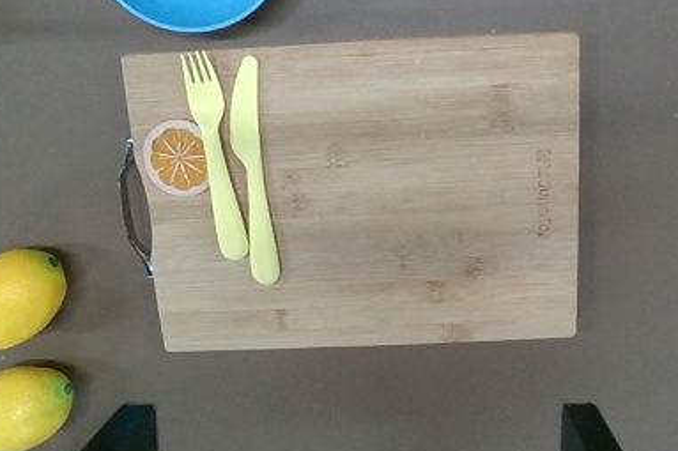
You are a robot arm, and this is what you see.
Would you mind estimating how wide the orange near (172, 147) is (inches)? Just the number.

1.8

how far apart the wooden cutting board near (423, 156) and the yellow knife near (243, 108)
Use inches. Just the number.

5.4

